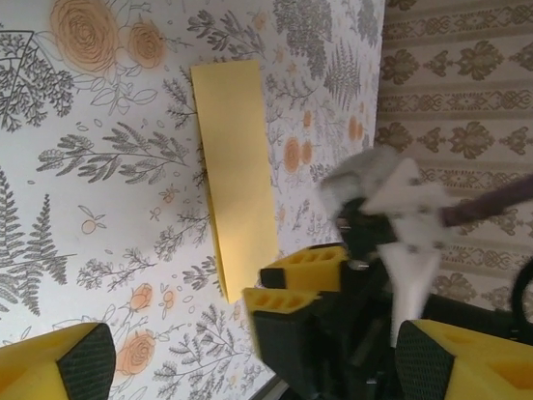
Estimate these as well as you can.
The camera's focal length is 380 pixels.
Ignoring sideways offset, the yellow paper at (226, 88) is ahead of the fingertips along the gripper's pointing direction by 24.5 cm.
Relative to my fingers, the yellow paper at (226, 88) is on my left.
